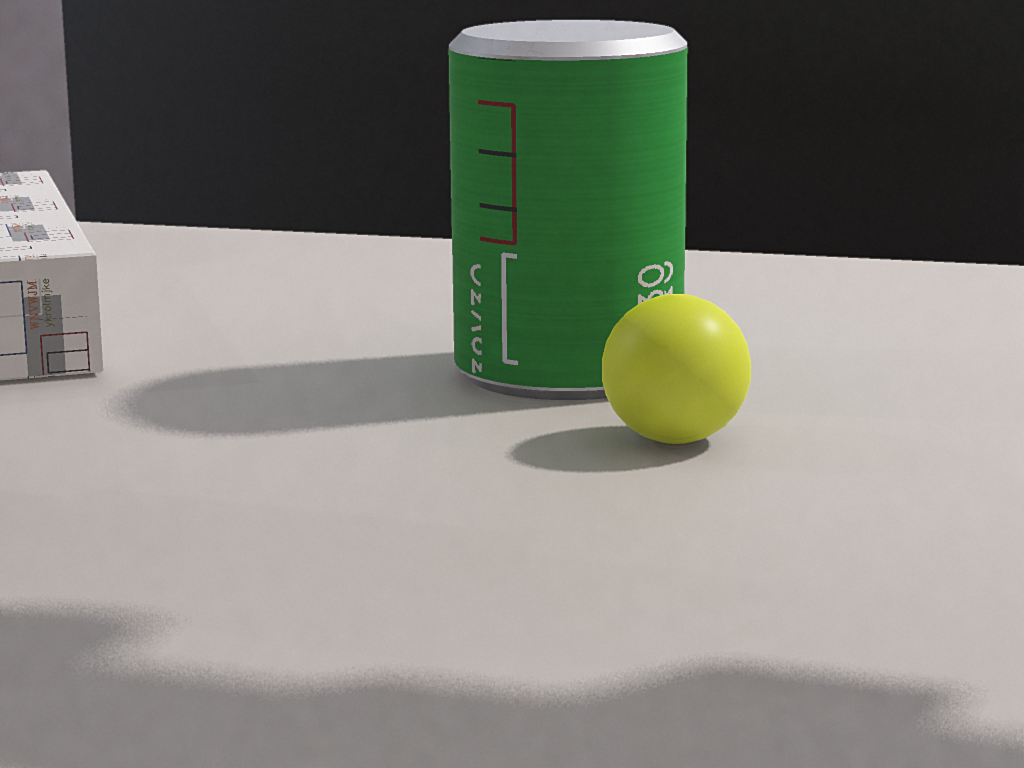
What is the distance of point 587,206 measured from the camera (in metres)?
0.642

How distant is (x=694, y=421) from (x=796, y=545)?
76 millimetres

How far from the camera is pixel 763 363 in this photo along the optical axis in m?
0.702

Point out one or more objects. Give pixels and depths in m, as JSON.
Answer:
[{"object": "can", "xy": [562, 195], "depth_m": 0.641}]

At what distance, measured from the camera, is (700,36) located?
1183 millimetres

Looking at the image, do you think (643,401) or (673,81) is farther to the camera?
(673,81)

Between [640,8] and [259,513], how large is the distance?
68.8 cm

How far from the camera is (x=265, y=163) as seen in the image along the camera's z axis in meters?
1.274

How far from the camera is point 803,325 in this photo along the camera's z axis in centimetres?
75.3

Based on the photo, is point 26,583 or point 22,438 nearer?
point 26,583

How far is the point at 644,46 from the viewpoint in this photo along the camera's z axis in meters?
0.639

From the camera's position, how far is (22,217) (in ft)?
2.440

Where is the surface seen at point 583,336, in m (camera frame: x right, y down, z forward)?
(0.022, -0.014, 0.652)

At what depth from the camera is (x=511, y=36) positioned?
25.54 inches

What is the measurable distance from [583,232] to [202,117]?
0.676 metres

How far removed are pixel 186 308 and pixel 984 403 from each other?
0.298 m

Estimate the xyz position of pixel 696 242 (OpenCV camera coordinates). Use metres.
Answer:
(0.105, -0.080, 1.214)

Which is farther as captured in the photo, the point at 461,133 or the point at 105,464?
the point at 461,133
